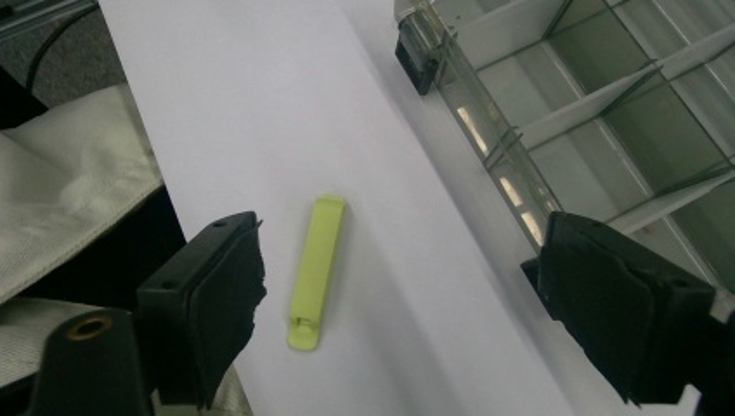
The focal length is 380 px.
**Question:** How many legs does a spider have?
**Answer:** A spider has eight legs.

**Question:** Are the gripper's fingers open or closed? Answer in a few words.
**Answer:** Open, spread wide apart

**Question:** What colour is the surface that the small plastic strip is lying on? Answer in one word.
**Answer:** White

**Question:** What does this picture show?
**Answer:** A narrow lime-green plastic clip lies on a white surface between two black gripper fingers, with a clear divided container at the upper right and pale fabric at the left.

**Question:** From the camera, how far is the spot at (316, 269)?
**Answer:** 6.3 in.

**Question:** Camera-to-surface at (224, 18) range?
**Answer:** 8.0 in.

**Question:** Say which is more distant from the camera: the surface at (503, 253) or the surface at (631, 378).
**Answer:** The surface at (503, 253).

